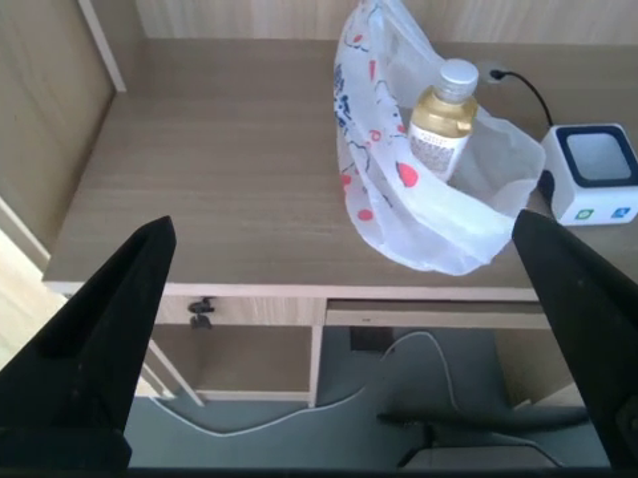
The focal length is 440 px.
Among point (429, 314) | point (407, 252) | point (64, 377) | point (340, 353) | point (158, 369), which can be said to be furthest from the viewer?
point (340, 353)

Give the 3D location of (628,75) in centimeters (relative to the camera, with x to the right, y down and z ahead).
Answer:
(44.0, -23.4, 65.7)

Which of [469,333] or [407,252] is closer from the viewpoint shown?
[407,252]

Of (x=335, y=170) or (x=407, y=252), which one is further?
(x=335, y=170)

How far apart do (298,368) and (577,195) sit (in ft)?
2.112

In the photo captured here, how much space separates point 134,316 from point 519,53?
2.389 ft

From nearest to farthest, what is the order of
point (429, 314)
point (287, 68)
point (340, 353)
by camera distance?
1. point (429, 314)
2. point (287, 68)
3. point (340, 353)

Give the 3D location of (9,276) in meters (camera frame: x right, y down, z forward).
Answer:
(-0.358, 0.044, 0.496)

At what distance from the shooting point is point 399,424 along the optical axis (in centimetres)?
96.6

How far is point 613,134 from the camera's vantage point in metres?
0.494

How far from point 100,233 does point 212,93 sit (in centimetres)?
25.0

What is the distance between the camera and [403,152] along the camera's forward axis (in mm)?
398

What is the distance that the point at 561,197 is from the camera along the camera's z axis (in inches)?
18.81

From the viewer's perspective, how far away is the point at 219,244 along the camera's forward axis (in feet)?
1.496

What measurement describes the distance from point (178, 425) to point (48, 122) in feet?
2.350

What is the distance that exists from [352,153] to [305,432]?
70.2cm

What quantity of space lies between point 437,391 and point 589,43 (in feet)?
2.395

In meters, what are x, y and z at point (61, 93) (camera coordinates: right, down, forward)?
(-0.288, -0.162, 0.484)

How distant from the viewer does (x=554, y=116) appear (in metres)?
0.597

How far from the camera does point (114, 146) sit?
53.3cm

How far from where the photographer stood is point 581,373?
10.0cm

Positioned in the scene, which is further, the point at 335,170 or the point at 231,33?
the point at 231,33

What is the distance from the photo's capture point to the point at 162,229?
117mm
